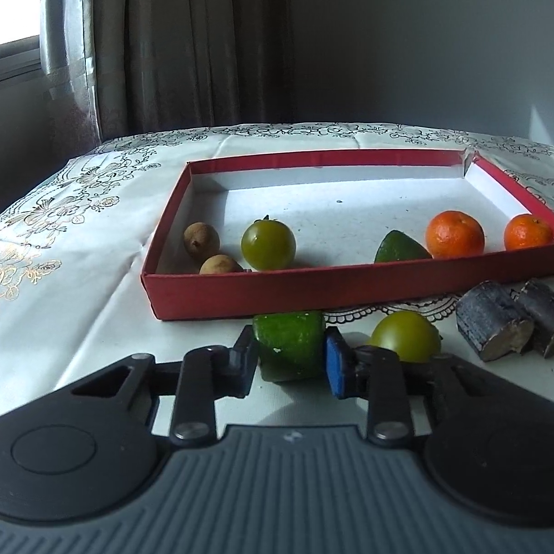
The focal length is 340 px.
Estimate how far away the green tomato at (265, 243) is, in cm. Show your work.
Actual size ≈ 3.4 cm
Edges: (240, 246), (295, 240)
Size in the image = √((295 − 240)² + (246 − 240)²) = 55 px
Depth = focal length × actual size / size in the image = 340 × 3.4 / 55 = 21.0 cm
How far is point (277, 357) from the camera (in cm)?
13.5
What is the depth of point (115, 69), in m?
0.577
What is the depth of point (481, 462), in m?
0.045
